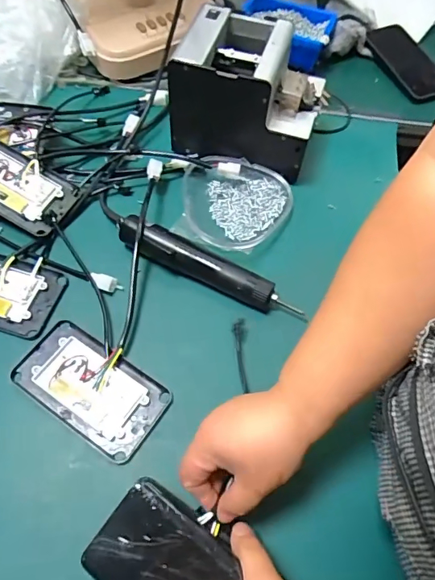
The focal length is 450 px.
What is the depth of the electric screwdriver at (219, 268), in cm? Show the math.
Opposite edges: (118, 224), (306, 318)
Actual size parallel to the image plane ≈ 24.6 cm
Size in pixels = √((306 − 118)² + (318 − 224)²) = 210 px
Distance = focal length × actual size ÷ size in pixels = 450 × 24.6 ÷ 210 = 52.7 cm
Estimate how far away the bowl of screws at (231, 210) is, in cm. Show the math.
Opposite edges: (183, 204), (293, 204)
Actual size parallel to the image plane ≈ 14.1 cm
Size in pixels = 293 − 183 = 110 px
Distance = focal length × actual size ÷ size in pixels = 450 × 14.1 ÷ 110 = 57.7 cm
